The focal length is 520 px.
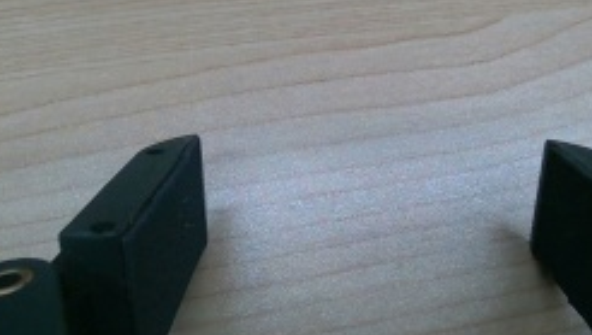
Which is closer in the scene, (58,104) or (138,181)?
(138,181)

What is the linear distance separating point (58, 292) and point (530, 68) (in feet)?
0.38

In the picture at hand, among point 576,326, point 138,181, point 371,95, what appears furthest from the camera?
point 371,95

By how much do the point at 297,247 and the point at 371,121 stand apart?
35mm

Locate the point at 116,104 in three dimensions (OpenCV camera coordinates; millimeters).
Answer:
(-43, -15, 126)

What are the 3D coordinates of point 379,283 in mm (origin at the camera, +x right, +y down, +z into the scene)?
(17, 23, 105)

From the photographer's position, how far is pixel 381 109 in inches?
4.85

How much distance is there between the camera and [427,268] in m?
0.11

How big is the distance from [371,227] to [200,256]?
35 mm

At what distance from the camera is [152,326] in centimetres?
7.4

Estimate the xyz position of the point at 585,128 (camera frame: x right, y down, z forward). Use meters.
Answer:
(0.068, -0.009, 0.119)

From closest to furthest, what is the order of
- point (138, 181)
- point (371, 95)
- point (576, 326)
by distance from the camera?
point (138, 181), point (576, 326), point (371, 95)

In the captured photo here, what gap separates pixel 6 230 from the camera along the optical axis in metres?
0.11

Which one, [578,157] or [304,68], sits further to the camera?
[304,68]

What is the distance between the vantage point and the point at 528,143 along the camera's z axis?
0.386ft

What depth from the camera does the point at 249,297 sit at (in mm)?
105

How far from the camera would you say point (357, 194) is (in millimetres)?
114

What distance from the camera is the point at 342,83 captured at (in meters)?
0.13

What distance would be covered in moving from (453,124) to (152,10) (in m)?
0.08

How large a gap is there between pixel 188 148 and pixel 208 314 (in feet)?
0.12

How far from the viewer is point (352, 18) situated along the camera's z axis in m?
0.14

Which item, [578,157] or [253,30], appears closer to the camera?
[578,157]

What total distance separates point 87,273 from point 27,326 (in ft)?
0.03
